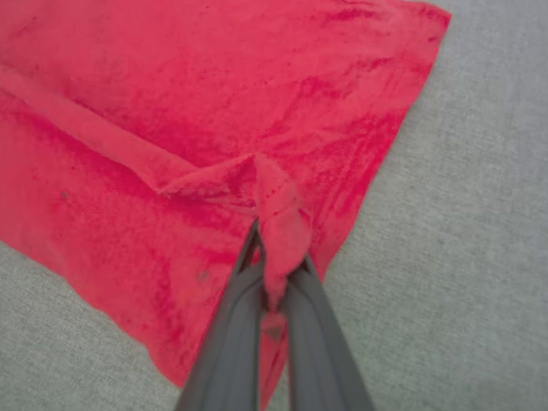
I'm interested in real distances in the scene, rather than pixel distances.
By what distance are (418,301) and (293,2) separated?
0.185 metres

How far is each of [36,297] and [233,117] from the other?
13.3 cm

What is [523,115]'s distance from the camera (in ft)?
0.558

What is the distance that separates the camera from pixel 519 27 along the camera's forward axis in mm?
195

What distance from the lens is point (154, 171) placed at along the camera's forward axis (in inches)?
5.83

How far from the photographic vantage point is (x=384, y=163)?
159 millimetres

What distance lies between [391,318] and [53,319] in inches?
6.18

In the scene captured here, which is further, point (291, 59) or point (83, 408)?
point (291, 59)

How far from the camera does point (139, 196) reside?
0.503 feet

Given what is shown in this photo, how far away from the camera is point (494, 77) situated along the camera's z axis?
7.02 inches

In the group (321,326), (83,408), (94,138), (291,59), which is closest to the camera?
(321,326)

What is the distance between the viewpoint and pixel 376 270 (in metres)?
0.143

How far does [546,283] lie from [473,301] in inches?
1.48

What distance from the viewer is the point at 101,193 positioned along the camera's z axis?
15.3 cm

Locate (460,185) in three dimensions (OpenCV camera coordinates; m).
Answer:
(0.094, -0.011, 0.156)

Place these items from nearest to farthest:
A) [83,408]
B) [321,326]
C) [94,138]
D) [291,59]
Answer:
[321,326], [83,408], [94,138], [291,59]

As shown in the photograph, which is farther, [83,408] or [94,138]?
[94,138]

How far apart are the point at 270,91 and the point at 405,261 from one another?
11.2cm

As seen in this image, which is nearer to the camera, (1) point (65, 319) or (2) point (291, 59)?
(1) point (65, 319)

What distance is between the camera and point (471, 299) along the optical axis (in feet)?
0.457

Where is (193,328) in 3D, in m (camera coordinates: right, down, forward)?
(-0.036, 0.054, 0.134)

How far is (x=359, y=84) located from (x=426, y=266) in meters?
0.102

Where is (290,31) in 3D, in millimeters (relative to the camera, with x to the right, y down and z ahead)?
(10, -104, 183)
